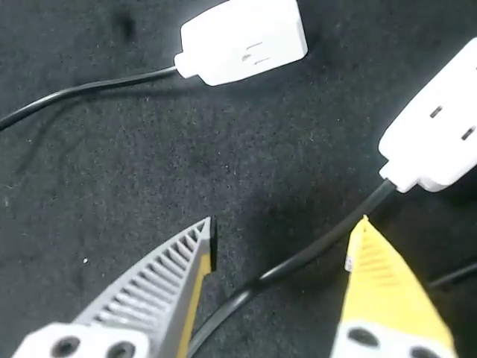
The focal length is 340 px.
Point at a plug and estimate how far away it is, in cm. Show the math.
Location: (242, 39)
Edges: (174, 60), (300, 18)
Span in the image = sqrt((300 - 174)**2 + (60 - 18)**2) = 133 px
Actual span ~ 5.5 cm
Depth = focal length * actual span / span in the image = 340 * 5.5 / 133 = 14.1 cm
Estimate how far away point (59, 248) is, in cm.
17.6
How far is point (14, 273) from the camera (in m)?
0.182
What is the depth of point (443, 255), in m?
0.124
